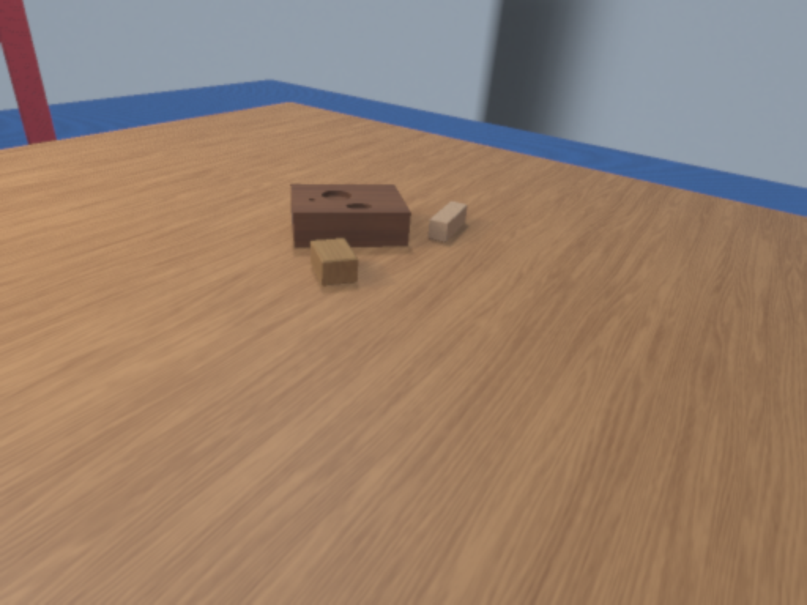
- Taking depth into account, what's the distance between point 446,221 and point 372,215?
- 7 cm
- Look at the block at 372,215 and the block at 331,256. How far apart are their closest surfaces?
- 3 cm
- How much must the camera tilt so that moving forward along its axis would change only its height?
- 60°
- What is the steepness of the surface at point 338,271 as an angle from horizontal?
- 90°
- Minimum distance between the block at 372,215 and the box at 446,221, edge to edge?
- 2 cm
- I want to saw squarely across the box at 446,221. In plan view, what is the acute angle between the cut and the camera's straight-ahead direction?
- 66°
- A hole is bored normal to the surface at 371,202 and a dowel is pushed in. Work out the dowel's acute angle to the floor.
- 88°
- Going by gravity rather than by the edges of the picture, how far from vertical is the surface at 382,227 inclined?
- 0°
